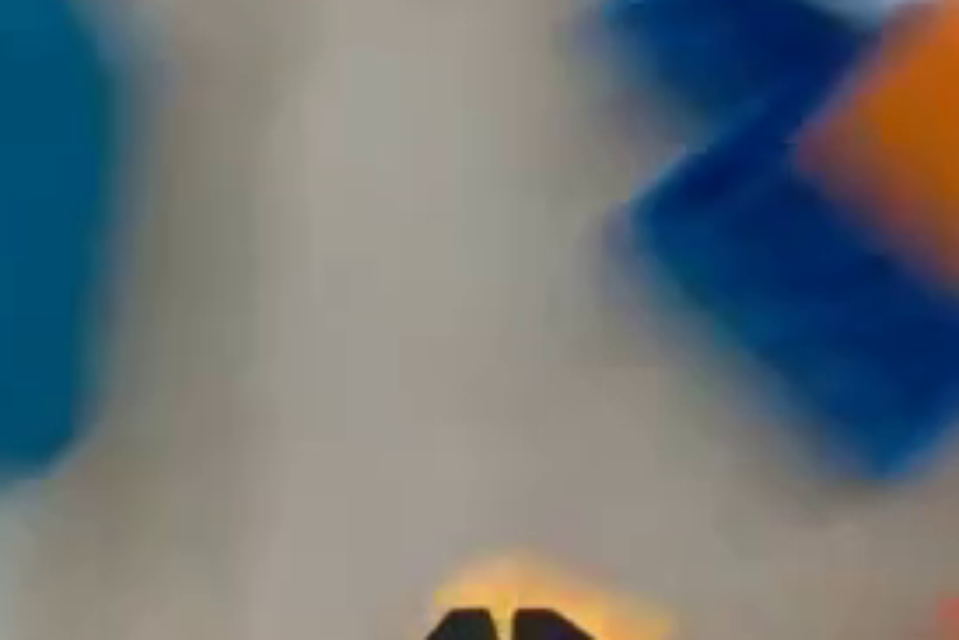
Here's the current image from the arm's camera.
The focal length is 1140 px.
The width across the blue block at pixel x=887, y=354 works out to 27 mm.
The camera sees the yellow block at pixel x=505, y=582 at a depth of 202 mm.
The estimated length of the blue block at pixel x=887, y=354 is 61 mm.
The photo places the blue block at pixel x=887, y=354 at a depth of 178 mm.
